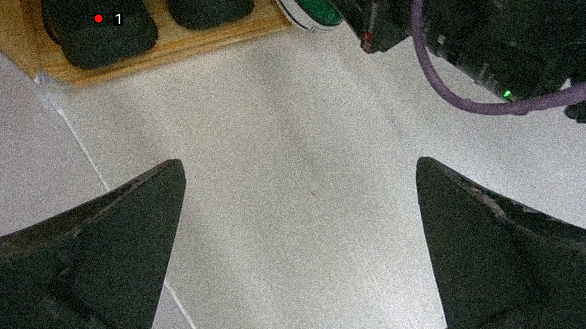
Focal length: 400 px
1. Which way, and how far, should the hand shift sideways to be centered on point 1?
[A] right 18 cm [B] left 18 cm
B
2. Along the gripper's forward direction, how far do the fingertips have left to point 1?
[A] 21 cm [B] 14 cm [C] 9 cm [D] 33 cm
A
